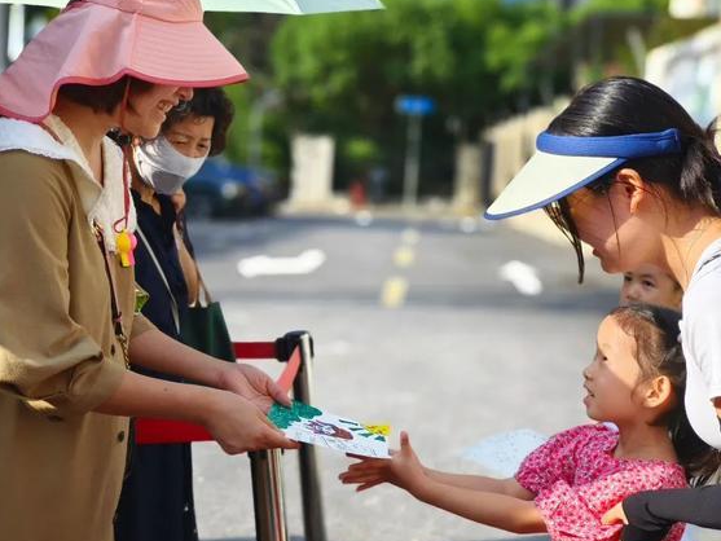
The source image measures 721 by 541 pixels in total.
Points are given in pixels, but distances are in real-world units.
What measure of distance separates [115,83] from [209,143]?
2.45 metres

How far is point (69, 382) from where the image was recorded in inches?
161

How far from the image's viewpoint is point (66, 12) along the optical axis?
172 inches

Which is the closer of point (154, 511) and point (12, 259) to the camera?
point (12, 259)

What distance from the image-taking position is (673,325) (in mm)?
5088

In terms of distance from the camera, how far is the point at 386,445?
4.76 meters

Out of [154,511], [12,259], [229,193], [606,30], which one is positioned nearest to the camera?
[12,259]

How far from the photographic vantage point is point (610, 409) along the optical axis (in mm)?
5025

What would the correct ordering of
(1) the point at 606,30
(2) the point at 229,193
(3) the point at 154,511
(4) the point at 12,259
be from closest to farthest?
1. (4) the point at 12,259
2. (3) the point at 154,511
3. (2) the point at 229,193
4. (1) the point at 606,30

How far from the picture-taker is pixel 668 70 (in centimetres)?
4811

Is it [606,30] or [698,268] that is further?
[606,30]

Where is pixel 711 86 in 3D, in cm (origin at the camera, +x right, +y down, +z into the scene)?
(588, -309, 4129)

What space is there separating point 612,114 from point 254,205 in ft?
165

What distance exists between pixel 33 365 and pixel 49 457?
396 mm

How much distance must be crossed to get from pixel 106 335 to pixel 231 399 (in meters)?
0.26

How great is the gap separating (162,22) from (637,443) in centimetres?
137

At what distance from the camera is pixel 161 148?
21.3ft

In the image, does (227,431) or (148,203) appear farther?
(148,203)

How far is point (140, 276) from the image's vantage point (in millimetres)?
6103

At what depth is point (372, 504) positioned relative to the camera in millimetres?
11004

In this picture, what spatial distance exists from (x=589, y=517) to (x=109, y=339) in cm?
104

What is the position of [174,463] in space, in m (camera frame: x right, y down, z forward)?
(-0.48, 0.49, 6.28)

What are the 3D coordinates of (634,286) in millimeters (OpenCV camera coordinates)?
(792, 47, 7105)
